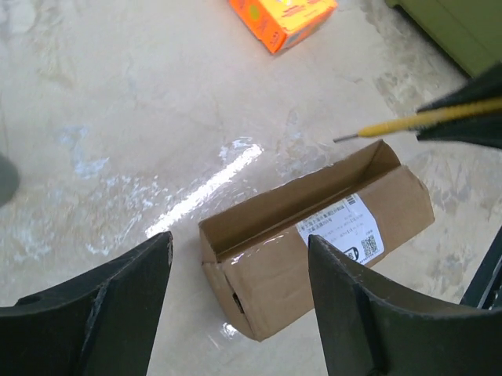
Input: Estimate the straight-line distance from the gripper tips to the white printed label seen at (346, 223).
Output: approx. 15.9 centimeters
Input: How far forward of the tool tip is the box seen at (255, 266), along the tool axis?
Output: approx. 3.7 centimeters
